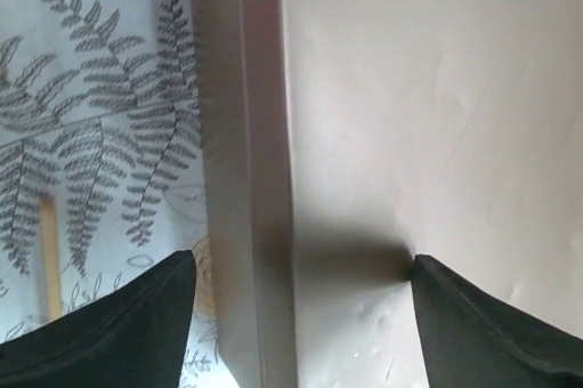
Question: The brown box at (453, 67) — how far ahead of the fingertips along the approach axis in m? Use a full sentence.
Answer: The approach-axis offset between the TCP and the brown box is 0.038 metres.

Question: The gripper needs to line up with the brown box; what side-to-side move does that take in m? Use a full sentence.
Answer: The side offset from the fingertips to the brown box works out to 0.042 metres right.

